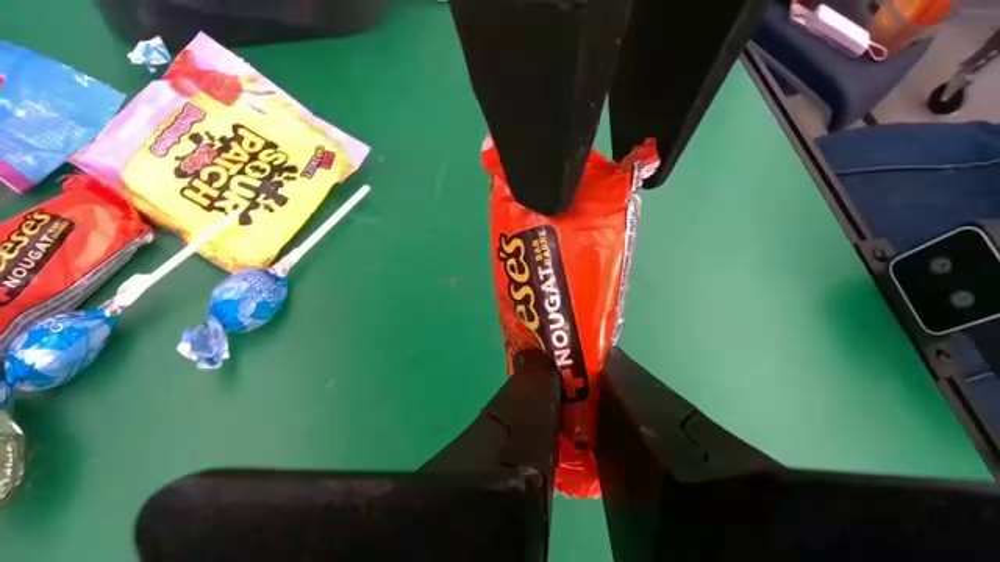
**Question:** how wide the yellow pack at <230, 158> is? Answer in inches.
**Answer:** 2.4 inches

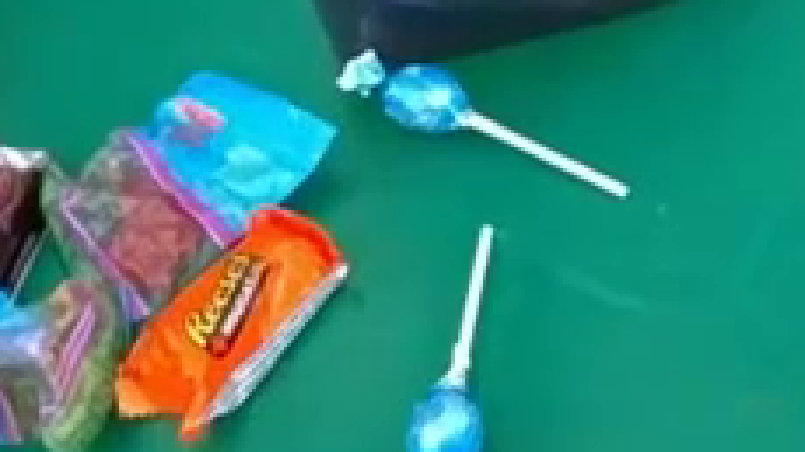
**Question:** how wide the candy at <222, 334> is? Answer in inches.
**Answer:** 1.3 inches

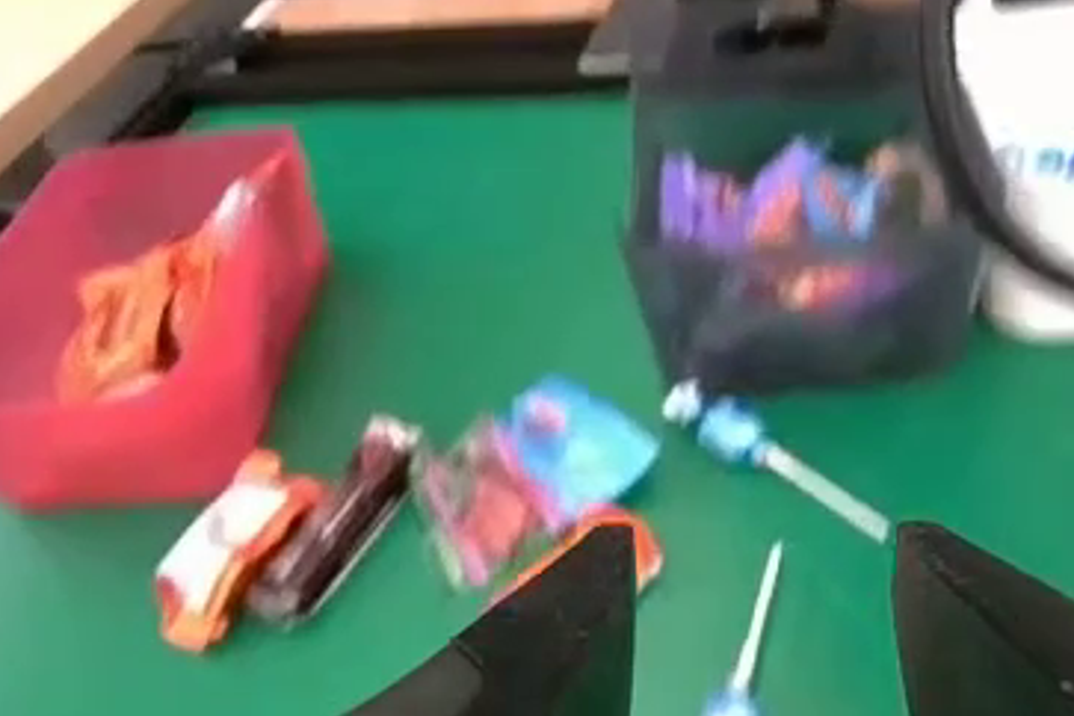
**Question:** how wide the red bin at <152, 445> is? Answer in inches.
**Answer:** 8.0 inches

